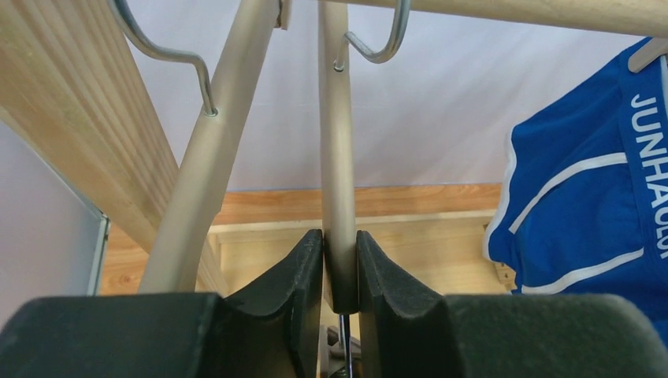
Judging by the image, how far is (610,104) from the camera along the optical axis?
0.303 m

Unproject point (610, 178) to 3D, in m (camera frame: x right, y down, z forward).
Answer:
(0.233, -0.012, 0.289)

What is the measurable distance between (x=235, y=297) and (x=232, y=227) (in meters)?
0.506

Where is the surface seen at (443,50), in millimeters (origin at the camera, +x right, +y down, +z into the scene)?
(131, -179, 428)

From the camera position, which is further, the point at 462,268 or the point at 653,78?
the point at 462,268

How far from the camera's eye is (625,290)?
23.7 cm

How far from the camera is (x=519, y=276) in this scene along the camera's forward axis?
1.186ft

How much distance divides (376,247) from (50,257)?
1.709 ft

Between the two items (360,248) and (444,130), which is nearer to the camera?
(360,248)

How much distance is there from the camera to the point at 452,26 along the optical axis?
0.398 m

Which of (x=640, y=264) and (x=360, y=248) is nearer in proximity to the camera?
(x=360, y=248)

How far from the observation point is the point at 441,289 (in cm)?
62.7

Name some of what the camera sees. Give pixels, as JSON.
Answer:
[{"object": "empty hanger", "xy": [337, 150]}]

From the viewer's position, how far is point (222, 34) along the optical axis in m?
0.363

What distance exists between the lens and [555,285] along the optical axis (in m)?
0.301

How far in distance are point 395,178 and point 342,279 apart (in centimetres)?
59.0

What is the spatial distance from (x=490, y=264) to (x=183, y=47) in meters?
0.639

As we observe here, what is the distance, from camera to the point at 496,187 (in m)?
0.786
